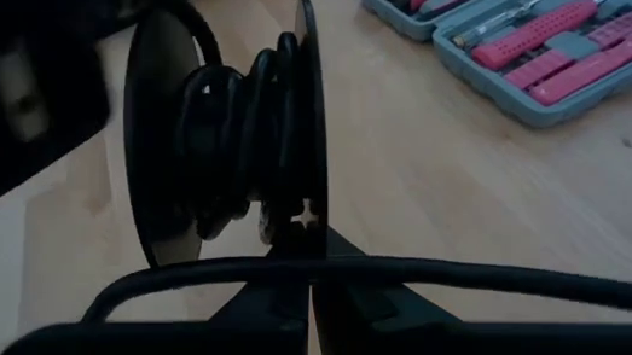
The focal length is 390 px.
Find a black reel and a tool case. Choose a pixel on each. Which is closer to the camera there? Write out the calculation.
Black reel: at (225, 127), depth ≈ 10.7 cm
Tool case: at (592, 58), depth ≈ 27.6 cm
Depths: 10.7 < 27.6
Answer: black reel
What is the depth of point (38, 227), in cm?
34.8
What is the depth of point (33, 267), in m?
0.32
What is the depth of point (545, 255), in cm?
23.0
